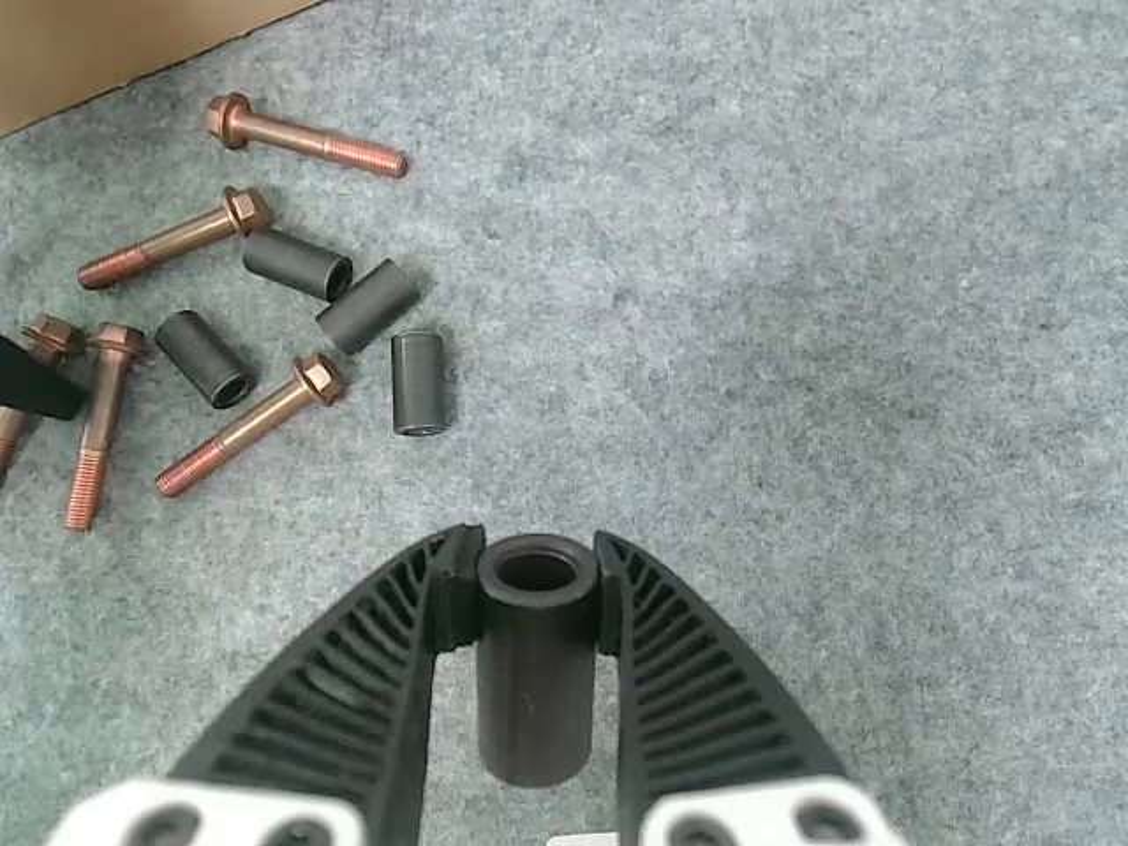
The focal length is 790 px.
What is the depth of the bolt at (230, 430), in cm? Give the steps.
True size ~ 7.5 cm
Edge pixels: (160, 472), (335, 369)
Size in the image = sqrt((335 - 160)**2 + (472 - 369)**2) = 203 px
Distance from the camera = focal length * true size / size in the image = 790 * 7.5 / 203 = 29.2 cm
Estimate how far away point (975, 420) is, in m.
0.27
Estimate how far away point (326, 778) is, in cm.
8.1
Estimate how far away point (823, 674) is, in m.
0.26
